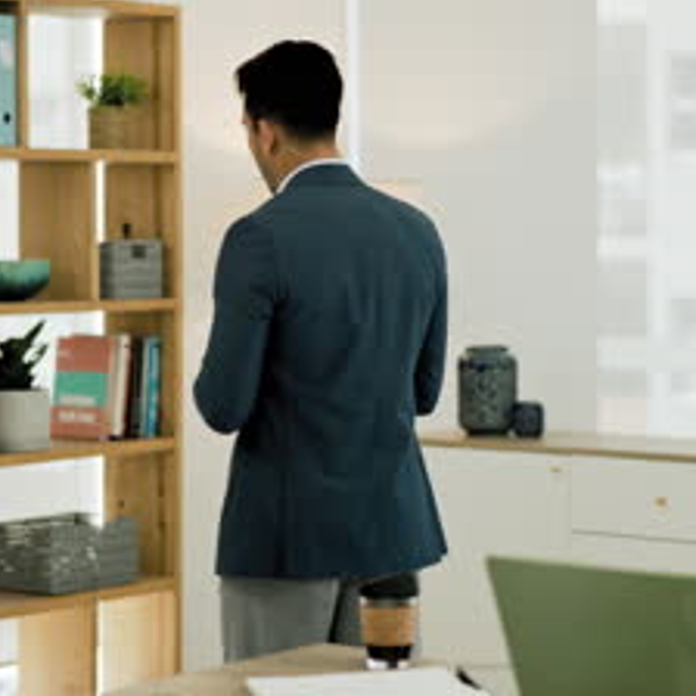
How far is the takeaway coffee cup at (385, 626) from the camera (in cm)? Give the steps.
Opposite edges: (388, 576), (391, 669)
True size ≈ 12.4 cm
Size in pixels = √((391 - 388)² + (669 - 576)²) = 93 px
Focal length ≈ 1870 px
Depth = focal length · true size / size in pixels = 1870 · 12.4 / 93 = 249.3 cm
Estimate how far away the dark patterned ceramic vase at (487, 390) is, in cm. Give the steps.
Opposite edges: (487, 344), (487, 435)
True size ≈ 27.7 cm
Size in pixels = 435 - 344 = 91 px
Depth = focal length · true size / size in pixels = 1870 · 27.7 / 91 = 569.2 cm
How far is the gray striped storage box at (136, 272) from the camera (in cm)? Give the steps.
Opposite edges: (99, 269), (165, 269)
True size ≈ 17.4 cm
Size in pixels = 165 - 99 = 66 px
Depth = focal length · true size / size in pixels = 1870 · 17.4 / 66 = 493.0 cm
